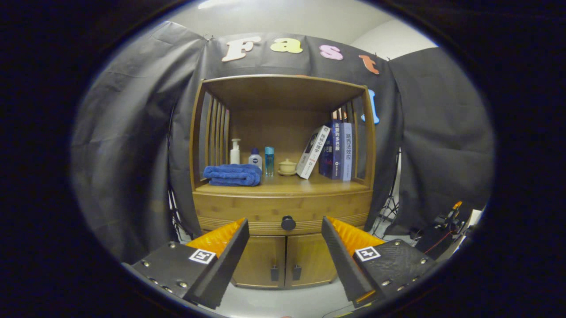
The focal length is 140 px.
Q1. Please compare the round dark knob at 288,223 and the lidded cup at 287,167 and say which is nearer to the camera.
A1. round dark knob

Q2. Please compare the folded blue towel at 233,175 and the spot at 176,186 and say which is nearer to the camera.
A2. folded blue towel at 233,175

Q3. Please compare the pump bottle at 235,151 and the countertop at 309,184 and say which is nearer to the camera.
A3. countertop

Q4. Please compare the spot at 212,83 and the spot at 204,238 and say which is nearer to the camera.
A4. spot at 204,238

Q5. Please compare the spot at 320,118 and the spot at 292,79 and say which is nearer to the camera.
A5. spot at 292,79

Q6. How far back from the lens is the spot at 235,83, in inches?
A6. 15.1

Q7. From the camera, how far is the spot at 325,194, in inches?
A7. 14.9

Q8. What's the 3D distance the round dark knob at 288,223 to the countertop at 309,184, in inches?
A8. 7.4

